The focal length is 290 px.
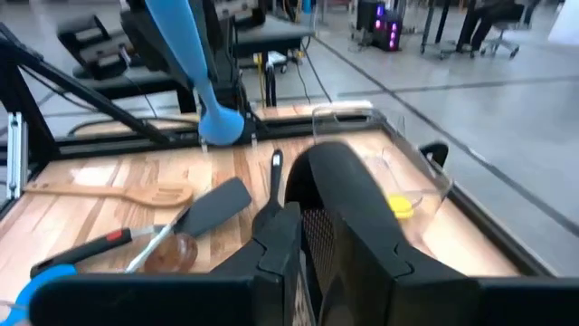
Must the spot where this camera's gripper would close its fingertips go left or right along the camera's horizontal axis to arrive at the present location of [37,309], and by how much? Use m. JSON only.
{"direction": "left", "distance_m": 0.041}

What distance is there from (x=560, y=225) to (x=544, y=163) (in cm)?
69.6

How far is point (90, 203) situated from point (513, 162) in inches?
101.49

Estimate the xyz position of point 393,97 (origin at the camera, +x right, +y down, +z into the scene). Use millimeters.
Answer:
(1110, -708, 3133)

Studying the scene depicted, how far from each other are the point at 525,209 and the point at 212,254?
2.007 metres

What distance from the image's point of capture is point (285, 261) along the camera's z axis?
0.213 ft

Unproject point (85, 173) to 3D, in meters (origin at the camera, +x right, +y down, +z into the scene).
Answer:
(-0.390, 0.018, 0.557)

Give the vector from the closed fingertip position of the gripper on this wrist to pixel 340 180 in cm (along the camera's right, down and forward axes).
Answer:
(1.5, -1.0, 4.2)

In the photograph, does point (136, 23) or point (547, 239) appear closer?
point (136, 23)

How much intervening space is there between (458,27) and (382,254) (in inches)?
235.90

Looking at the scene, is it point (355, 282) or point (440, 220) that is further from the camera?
point (440, 220)

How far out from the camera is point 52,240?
0.423m

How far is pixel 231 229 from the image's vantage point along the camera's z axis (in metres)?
0.445

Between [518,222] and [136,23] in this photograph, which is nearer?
[136,23]

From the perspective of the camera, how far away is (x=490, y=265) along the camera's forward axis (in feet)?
1.296

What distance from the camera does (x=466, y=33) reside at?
13.770ft

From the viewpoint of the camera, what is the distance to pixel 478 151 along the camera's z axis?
2.257 meters

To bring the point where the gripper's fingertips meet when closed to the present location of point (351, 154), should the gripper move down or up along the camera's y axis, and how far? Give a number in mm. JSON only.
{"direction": "up", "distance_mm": 24}

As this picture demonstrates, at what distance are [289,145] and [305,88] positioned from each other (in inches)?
107.23

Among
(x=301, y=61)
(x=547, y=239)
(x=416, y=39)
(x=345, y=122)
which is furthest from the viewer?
(x=416, y=39)

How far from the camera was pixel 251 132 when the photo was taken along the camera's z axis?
0.650 metres

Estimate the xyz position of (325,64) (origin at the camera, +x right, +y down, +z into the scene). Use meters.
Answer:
(0.487, -1.365, 4.058)

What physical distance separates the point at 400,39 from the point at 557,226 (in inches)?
146.41

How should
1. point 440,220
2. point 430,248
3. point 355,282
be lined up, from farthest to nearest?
1. point 440,220
2. point 430,248
3. point 355,282

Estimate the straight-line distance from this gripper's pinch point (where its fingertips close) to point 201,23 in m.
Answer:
0.220

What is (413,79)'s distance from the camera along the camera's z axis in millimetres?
3592

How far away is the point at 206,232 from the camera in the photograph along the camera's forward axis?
439mm
